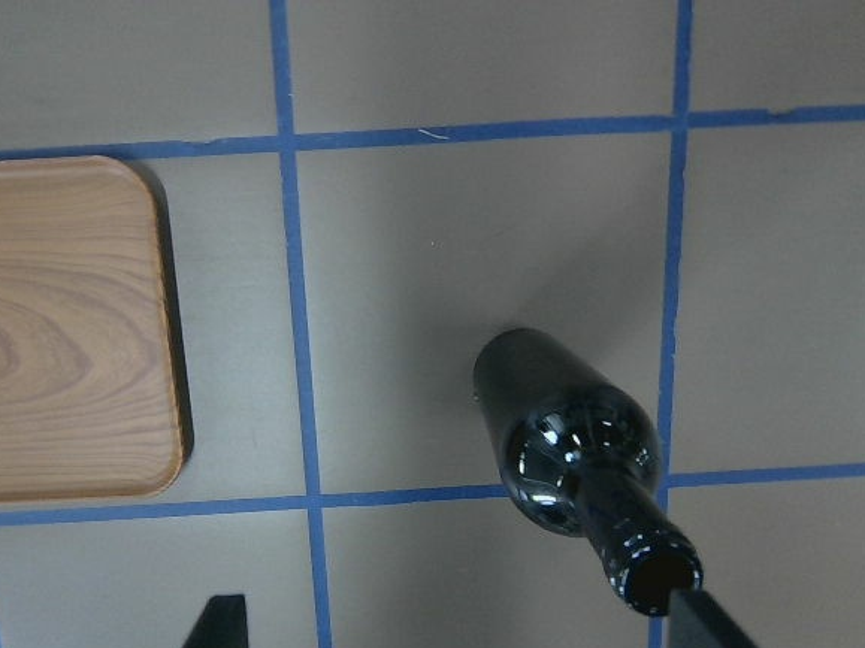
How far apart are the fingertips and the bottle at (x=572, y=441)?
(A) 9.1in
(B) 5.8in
(B)
